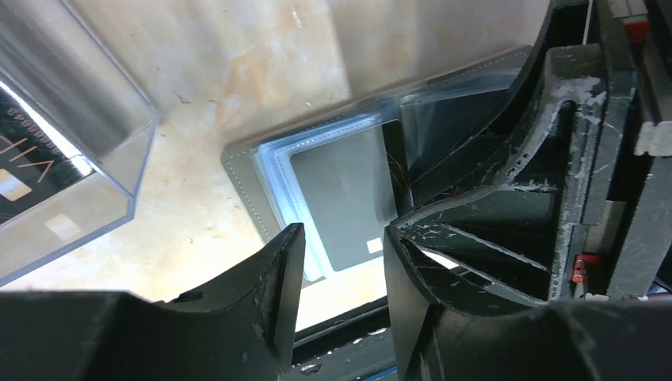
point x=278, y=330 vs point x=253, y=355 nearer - point x=253, y=355
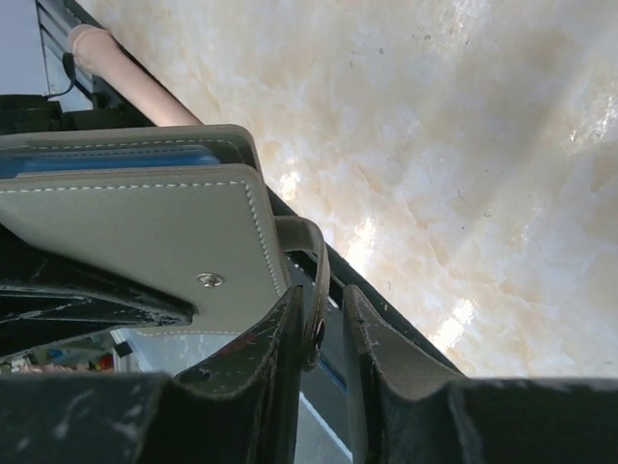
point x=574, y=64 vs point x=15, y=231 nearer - point x=15, y=231
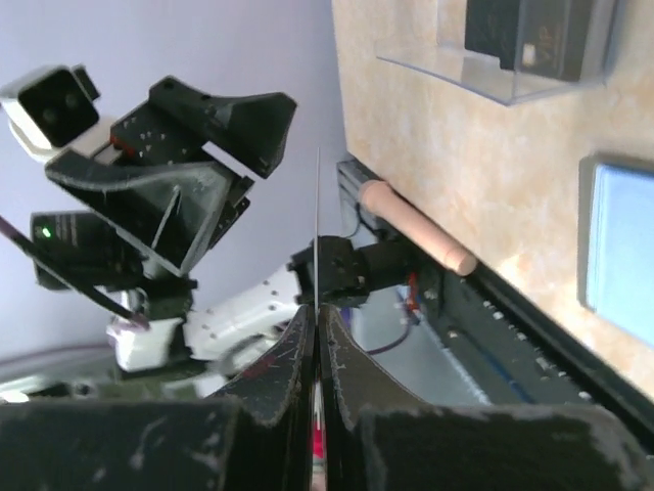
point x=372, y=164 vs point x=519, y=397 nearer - point x=519, y=397
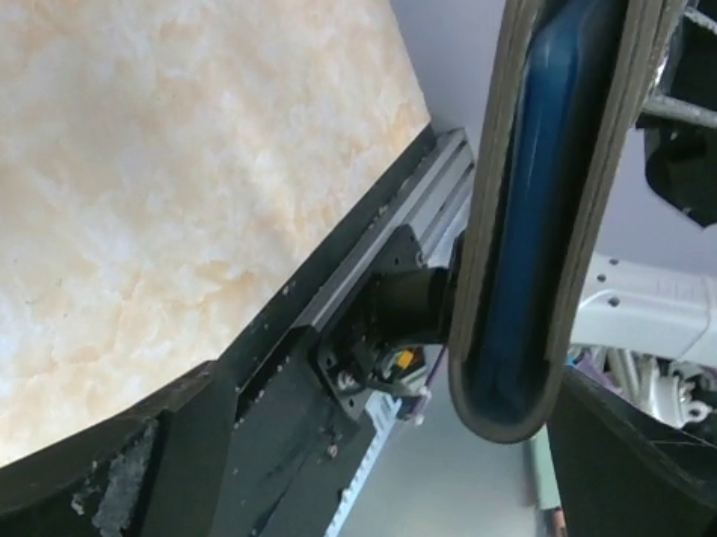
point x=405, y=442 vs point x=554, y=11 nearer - point x=554, y=11
